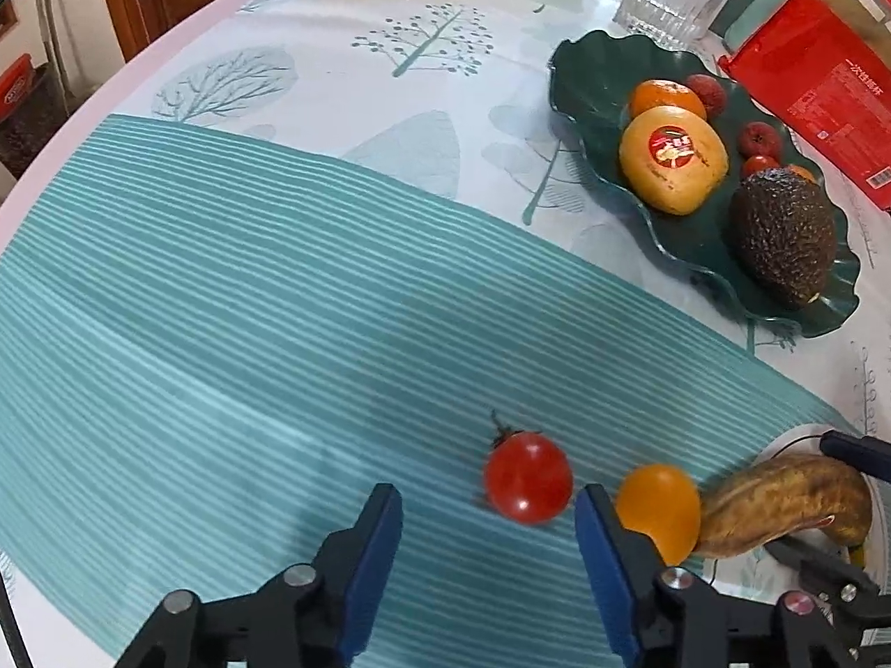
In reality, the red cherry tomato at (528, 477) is 3 cm wide.
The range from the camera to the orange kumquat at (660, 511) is 12 cm.
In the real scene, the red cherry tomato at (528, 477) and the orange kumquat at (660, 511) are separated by 5 cm, point to point.
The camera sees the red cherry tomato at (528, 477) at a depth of 12 cm.
